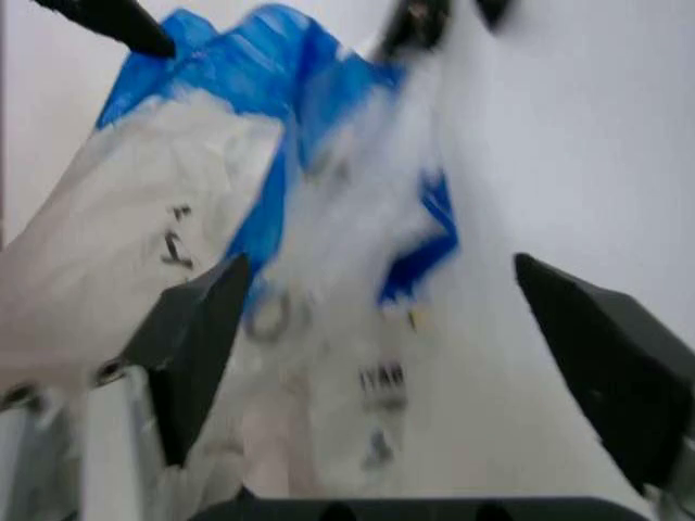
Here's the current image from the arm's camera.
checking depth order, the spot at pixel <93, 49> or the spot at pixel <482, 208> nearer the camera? the spot at pixel <482, 208>
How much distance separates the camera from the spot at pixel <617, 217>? roughly 309 mm
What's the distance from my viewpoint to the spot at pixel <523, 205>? roughly 339 mm
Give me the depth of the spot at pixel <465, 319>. roughly 373 mm
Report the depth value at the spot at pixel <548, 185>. roughly 329 mm
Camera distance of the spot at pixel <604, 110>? roughly 305 mm
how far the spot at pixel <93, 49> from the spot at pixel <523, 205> roughly 673 mm
